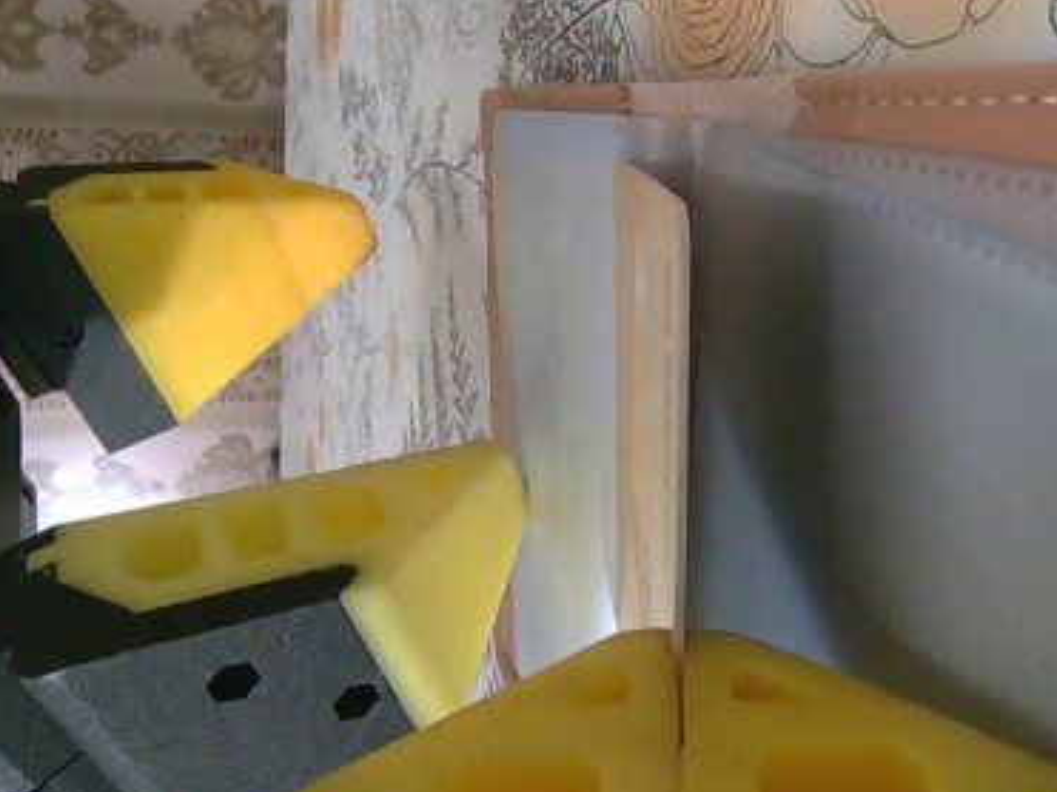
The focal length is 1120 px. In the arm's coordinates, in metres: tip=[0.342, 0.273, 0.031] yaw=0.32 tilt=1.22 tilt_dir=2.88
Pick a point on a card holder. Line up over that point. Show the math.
Card holder: pixel (953, 434)
Going straight down, the gripper lands at: (846, 664)
Error right in the picture ≈ 0.018 m
Error up in the picture ≈ 0.022 m
Picture right, in the arm's axes = (cos(yaw), sin(yaw)) = (cos(0.32), sin(0.32)) = (0.949, 0.315)
Picture up, in the arm's axes = (-sin(yaw), cos(yaw)) = (-0.315, 0.949)
Move = error right · picture right + error up · picture up = 0.018 · (0.949, 0.315) + 0.022 · (-0.315, 0.949) = (0.010, 0.027) m
New position = tip + move = (0.342, 0.273) + (0.010, 0.027) = (0.352, 0.300) m
Distance to move = √(0.010² + 0.027²) = 0.029 m
Lined up before moving (within 0.02 m)? 0.029 ≥ 0.02, so no
